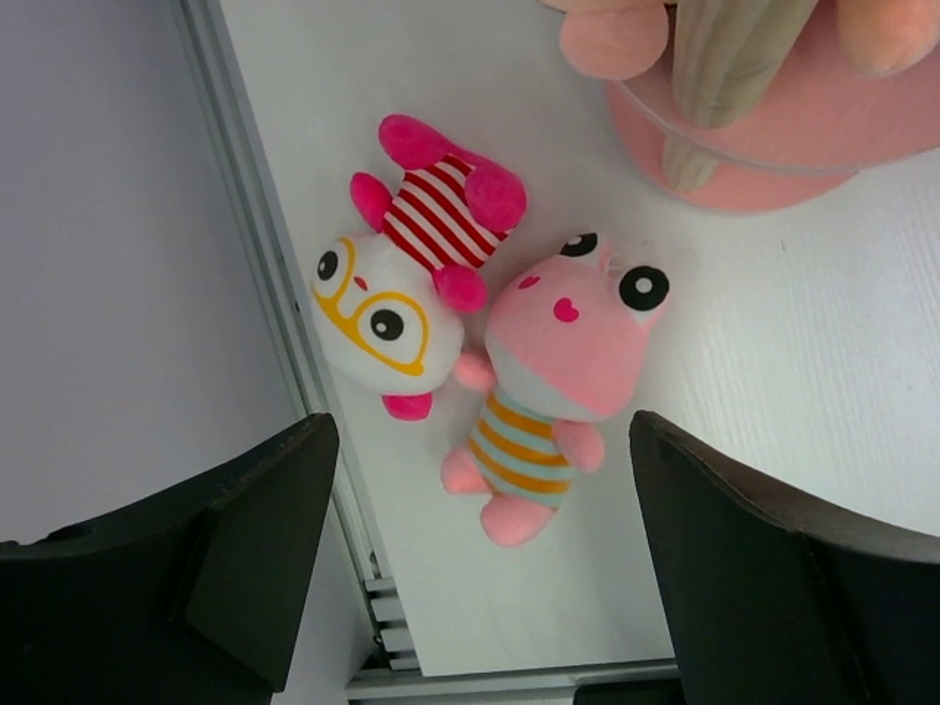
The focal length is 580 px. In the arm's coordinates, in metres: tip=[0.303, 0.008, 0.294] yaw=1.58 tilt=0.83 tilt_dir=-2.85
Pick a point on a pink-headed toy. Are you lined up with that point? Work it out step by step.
Pink-headed toy: at (569, 326)
Going straight down, the gripper lands at: (584, 360)
Gap right in the picture ≈ -0.010 m
Gap up in the picture ≈ 0.019 m
Picture right, in the arm's axes = (cos(yaw), sin(yaw)) = (cos(1.58), sin(1.58)) = (-0.009, 1.000)
Picture up, in the arm's axes = (-sin(yaw), cos(yaw)) = (-1.000, -0.009)
Move = gap right * picture right + gap up * picture up = -0.010 * (-0.009, 1.000) + 0.019 * (-1.000, -0.009) = (-0.019, -0.010) m
New position = tip + move = (0.303, 0.008) + (-0.019, -0.010) = (0.284, -0.002) m
Length of the move = sqrt((-0.019)^2 + (-0.010)^2) = 0.021 m
Lined up (within 0.02 m)? 0.021 >= 0.02, so no
